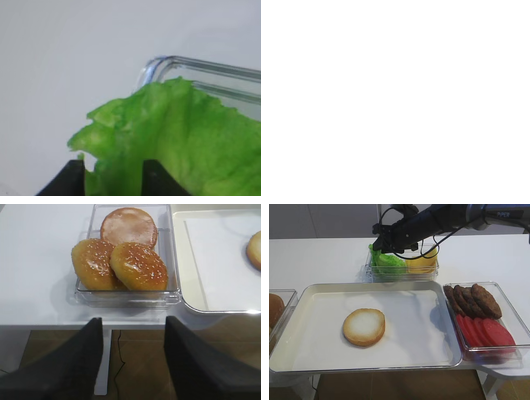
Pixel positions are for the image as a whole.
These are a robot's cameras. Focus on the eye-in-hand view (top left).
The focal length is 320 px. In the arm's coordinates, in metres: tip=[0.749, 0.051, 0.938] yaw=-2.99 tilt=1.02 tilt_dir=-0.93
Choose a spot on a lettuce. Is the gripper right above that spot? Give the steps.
Lettuce: at (210, 167)
Going straight down, the gripper lands at: (112, 183)
Offset right in the picture ≈ 0.023 m
Offset up in the picture ≈ 0.013 m
Picture right, in the arm's axes = (cos(yaw), sin(yaw)) = (cos(-2.99), sin(-2.99)) = (-0.989, -0.151)
Picture up, in the arm's axes = (-sin(yaw), cos(yaw)) = (0.151, -0.989)
Move = offset right * picture right + offset up * picture up = 0.023 * (-0.989, -0.151) + 0.013 * (0.151, -0.989) = (-0.021, -0.016) m
Target = tip + move = (0.749, 0.051) + (-0.021, -0.016) = (0.728, 0.035) m
Length of the move = sqrt((-0.021)^2 + (-0.016)^2) = 0.026 m
Lined up (within 0.02 m)? 0.026 >= 0.02, so no
